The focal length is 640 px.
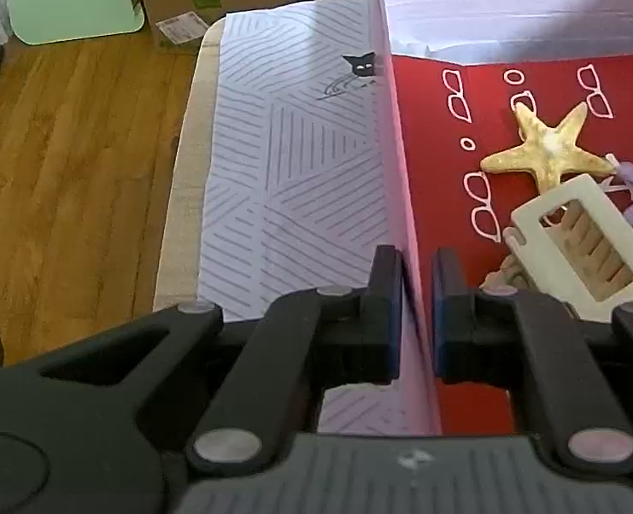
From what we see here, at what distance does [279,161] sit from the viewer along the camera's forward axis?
11.57 inches

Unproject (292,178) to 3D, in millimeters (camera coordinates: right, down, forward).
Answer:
(-11, -35, 287)

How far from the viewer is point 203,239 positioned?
279 millimetres

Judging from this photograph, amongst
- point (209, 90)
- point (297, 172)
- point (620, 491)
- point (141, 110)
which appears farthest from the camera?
point (141, 110)

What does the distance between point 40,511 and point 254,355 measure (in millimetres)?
38

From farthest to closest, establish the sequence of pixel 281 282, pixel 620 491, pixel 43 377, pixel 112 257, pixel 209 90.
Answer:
pixel 112 257 → pixel 209 90 → pixel 281 282 → pixel 43 377 → pixel 620 491

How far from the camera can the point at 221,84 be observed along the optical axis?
325 millimetres

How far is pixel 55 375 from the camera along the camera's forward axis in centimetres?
7.9

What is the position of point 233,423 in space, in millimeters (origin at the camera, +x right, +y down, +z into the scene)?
(-10, 19, 72)

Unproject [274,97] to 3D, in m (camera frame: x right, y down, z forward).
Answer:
(-0.022, -0.079, 0.315)

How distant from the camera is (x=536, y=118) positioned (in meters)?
0.26

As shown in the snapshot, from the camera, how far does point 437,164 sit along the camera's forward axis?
0.26 m

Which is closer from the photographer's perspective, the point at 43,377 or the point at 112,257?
the point at 43,377

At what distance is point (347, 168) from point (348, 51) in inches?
3.10

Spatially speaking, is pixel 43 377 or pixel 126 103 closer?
pixel 43 377

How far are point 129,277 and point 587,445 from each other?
1109 mm

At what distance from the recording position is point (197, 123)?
319mm

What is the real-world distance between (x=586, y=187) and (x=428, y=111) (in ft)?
0.29

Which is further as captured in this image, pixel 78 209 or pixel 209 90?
pixel 78 209

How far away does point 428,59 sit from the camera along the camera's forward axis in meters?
0.29

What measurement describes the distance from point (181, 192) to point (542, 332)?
0.772 feet

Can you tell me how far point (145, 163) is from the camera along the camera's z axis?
4.049 ft
